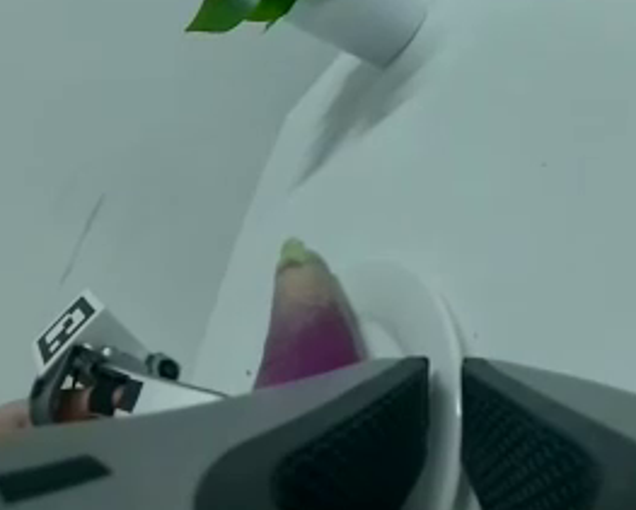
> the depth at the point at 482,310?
116 mm
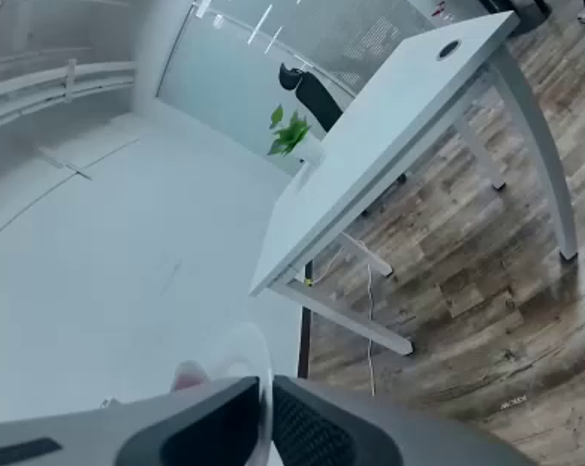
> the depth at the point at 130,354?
851 mm
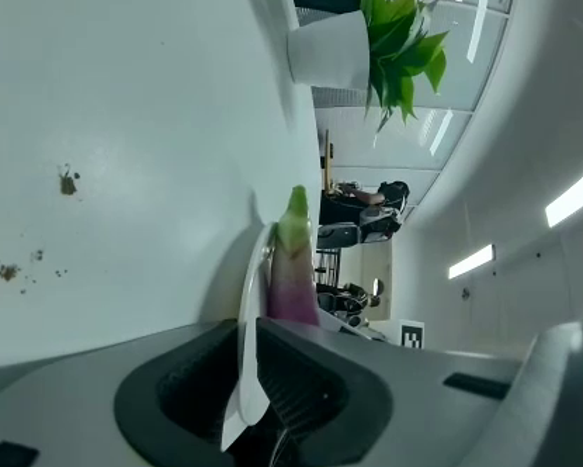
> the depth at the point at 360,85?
233 mm
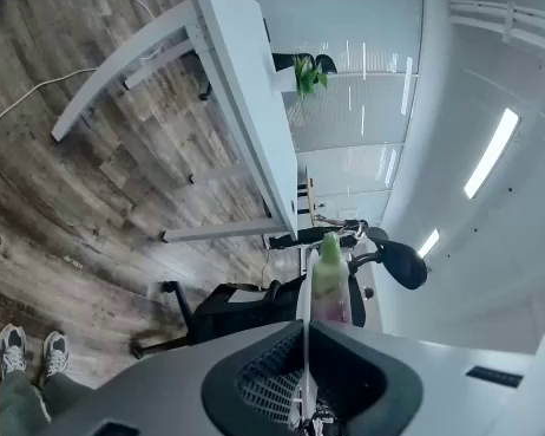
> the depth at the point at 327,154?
2779 mm
